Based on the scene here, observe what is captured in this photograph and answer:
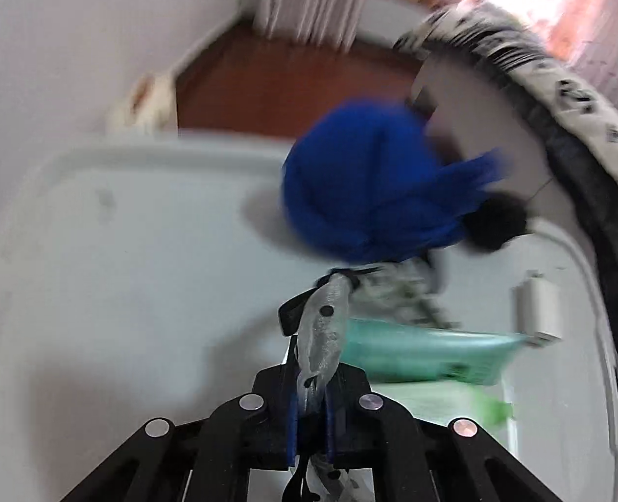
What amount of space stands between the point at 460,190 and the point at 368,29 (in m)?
1.883

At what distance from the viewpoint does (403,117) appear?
158 mm

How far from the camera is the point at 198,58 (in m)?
0.983

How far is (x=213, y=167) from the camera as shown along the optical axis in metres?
0.221

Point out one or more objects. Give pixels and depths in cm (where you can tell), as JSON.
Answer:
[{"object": "teal tube", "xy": [423, 354], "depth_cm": 13.0}, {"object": "pale green tube", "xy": [457, 403]}, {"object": "white bin lid", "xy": [114, 248], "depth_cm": 16.8}]

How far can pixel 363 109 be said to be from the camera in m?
0.150

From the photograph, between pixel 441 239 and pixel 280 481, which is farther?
pixel 441 239

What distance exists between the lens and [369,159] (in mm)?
152

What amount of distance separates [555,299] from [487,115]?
29.64 inches

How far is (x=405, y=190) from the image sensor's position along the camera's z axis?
0.163 m

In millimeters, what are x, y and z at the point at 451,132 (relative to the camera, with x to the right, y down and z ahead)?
(499, -430, 929)

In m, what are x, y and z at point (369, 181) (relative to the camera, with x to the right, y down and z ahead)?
(0.032, -0.038, 0.157)

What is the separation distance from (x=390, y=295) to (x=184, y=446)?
0.148 meters

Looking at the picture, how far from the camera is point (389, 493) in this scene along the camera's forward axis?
0.138ft

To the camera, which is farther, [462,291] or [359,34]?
[359,34]

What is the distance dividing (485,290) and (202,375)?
0.217m

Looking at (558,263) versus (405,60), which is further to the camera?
(405,60)

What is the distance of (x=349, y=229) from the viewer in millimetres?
178
